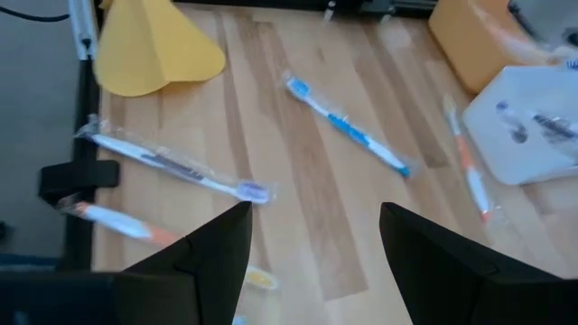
* **the orange-and-white toothbrush at (472, 172) horizontal side vs hand:** right
* **EE vertical move in image to aim at the blue-and-white toothbrush at (298, 87):** up
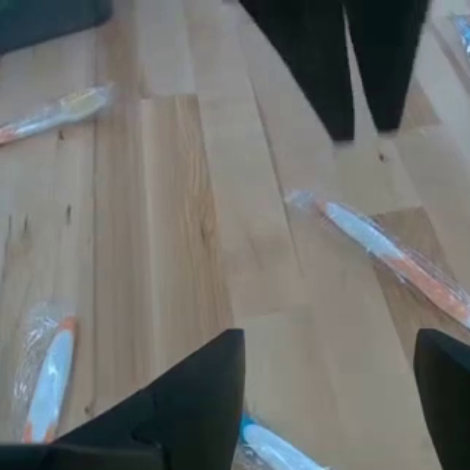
* **the white-and-orange toothbrush at (82, 102) horizontal side vs hand:** left
* **EE vertical move in image to aim at the white-and-orange toothbrush at (82, 102):** up
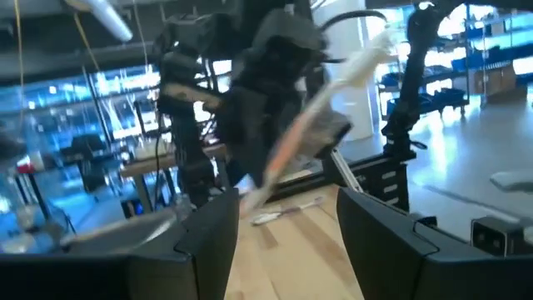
* **the plastic-wrapped toothbrush at (363, 61) horizontal side vs hand:** right
* **EE vertical move in image to aim at the plastic-wrapped toothbrush at (363, 61):** up
